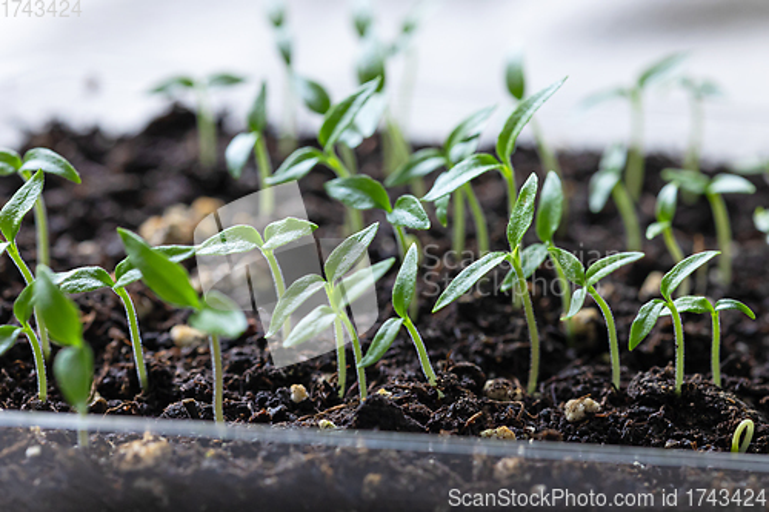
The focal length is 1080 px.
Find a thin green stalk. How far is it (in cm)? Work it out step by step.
Pixel: (528, 323)
Endpoints: (517, 248), (532, 394)
Size in the image = √((532 − 517)² + (394 − 248)²) = 147 px
Physical size ≈ 3.3 cm
Distance = focal length × physical size ÷ size in the image = 1080 × 3.3 ÷ 147 = 24.2 cm
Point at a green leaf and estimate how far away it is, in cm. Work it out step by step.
Pixel: (522, 120)
Endpoints: (497, 156), (565, 77)
Size in the image = √((565 − 497)² + (156 − 77)²) = 104 px
Physical size ≈ 2.2 cm
Distance = focal length × physical size ÷ size in the image = 1080 × 2.2 ÷ 104 = 22.8 cm
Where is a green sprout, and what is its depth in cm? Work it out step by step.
Pixel: (517, 265)
Endpoints: (528, 391), (532, 172)
Size in the image = √((532 − 528)² + (391 − 172)²) = 219 px
Physical size ≈ 4.4 cm
Distance = focal length × physical size ÷ size in the image = 1080 × 4.4 ÷ 219 = 21.7 cm
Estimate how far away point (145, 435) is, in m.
0.203
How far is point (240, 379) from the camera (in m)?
0.243
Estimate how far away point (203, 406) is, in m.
0.232
